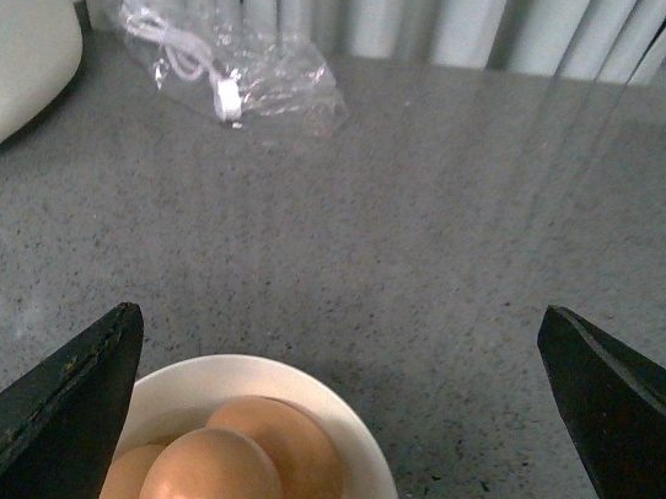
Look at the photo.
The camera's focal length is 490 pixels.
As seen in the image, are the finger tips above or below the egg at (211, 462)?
above
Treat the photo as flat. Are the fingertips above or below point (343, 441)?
above
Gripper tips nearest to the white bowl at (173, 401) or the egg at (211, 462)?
the egg
